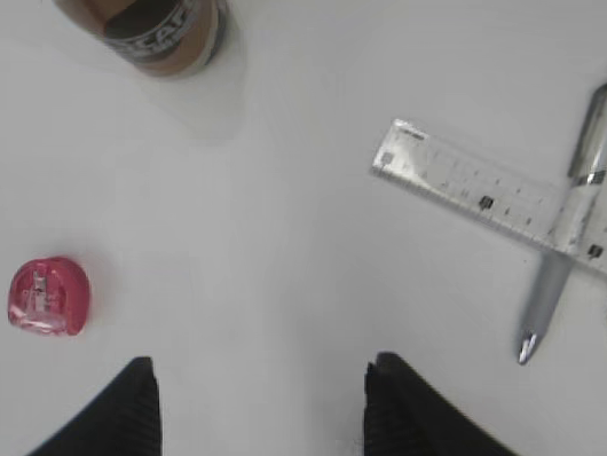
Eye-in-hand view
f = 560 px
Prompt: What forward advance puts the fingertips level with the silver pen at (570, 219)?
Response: 13.1cm.

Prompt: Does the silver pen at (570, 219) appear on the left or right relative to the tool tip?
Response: Right.

